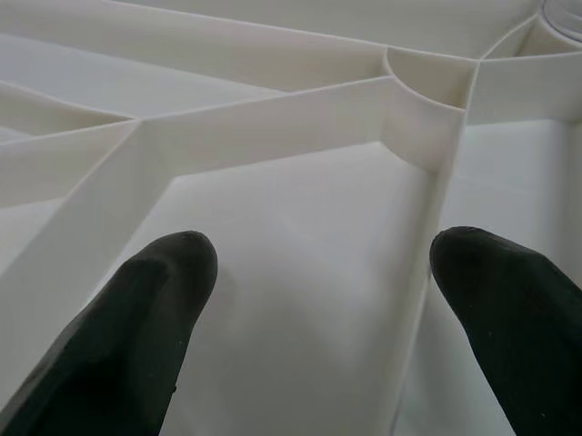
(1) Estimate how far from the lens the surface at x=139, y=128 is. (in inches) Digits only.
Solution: 5.7
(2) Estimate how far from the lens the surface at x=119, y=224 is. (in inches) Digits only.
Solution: 5.5
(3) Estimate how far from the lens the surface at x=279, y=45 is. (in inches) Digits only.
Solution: 7.2
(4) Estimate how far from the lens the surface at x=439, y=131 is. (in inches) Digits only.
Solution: 5.5
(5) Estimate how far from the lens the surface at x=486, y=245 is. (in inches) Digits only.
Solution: 3.2
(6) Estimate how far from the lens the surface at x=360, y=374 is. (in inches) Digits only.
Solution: 4.1
